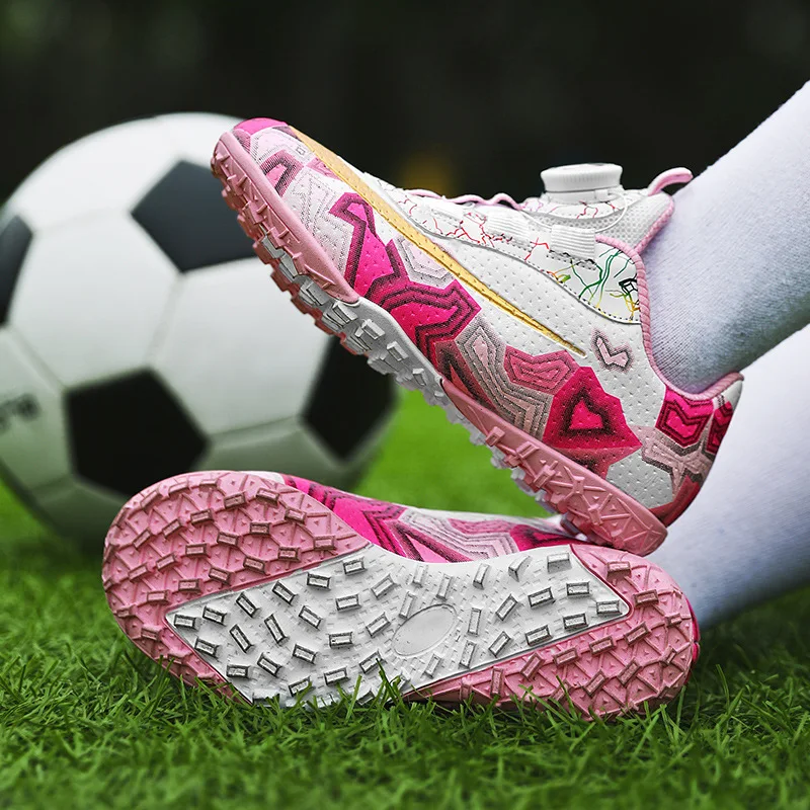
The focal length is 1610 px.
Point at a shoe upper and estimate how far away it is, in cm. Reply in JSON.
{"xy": [525, 306], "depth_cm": 65.9}
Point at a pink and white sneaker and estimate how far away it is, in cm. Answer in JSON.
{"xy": [387, 597], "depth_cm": 64.4}
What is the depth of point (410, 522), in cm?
67.0
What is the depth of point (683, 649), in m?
0.643
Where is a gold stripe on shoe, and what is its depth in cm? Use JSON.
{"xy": [426, 242], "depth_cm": 65.9}
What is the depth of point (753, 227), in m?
0.659
